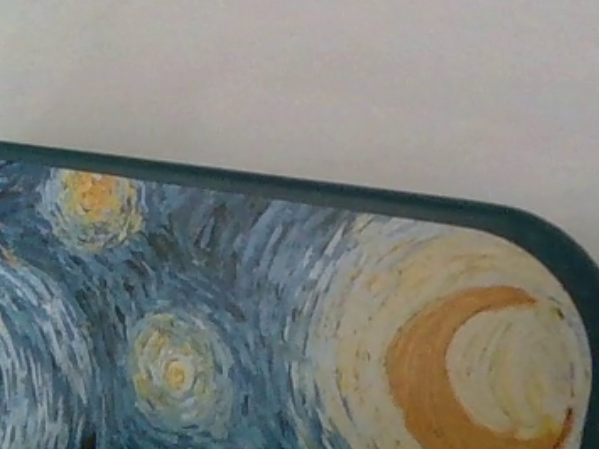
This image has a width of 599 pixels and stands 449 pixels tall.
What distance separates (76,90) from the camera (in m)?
0.189

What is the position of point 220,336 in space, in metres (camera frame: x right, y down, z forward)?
(-0.010, 0.013, 0.079)

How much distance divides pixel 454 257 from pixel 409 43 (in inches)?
3.70

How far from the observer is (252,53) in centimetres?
16.6

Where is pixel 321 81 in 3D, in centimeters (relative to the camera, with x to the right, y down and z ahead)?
(0.5, -3.4, 15.8)

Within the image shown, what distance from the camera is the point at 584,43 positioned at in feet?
0.444

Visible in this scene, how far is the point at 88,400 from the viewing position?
0.086 meters

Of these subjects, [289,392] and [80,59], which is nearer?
[289,392]

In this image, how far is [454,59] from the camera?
146 mm

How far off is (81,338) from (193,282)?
0.019 metres

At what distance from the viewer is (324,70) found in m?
0.158

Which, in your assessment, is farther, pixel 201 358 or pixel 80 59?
pixel 80 59

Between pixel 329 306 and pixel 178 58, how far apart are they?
0.121 meters

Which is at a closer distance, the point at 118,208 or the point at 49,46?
the point at 118,208

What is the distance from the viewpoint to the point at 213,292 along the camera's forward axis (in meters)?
0.079

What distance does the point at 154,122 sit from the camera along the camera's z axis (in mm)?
177

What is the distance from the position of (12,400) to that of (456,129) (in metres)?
0.102
